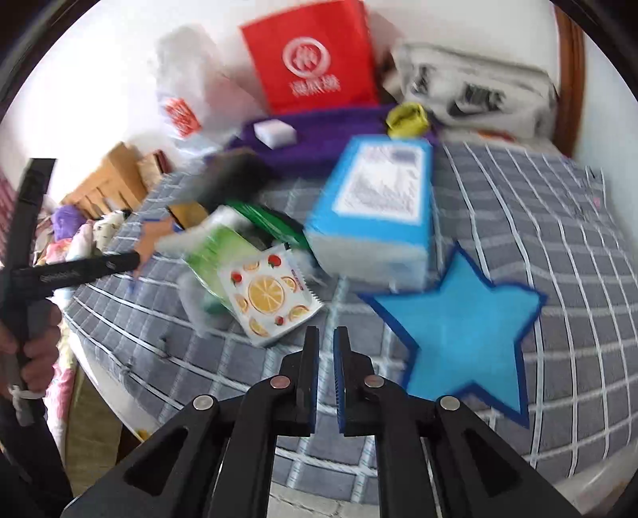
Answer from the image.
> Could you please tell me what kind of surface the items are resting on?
The items are resting on a dark grey fabric surface with a pale grid pattern.
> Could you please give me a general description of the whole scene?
A collection of mixed items, including a blue star, a red bag, a blue and white box and several small packets, is spread over a patterned fabric surface. Dark gripper jaws reach in from the bottom of the view. At the left, a person's hand is holding another dark device, with more colourful items behind it.
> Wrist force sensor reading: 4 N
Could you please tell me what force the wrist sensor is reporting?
The wrist force sensor is reporting 4 N.
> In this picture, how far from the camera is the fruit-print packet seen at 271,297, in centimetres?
18.8 cm
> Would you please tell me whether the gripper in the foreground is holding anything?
No, the two dark jaws in the foreground are open with nothing held between them.
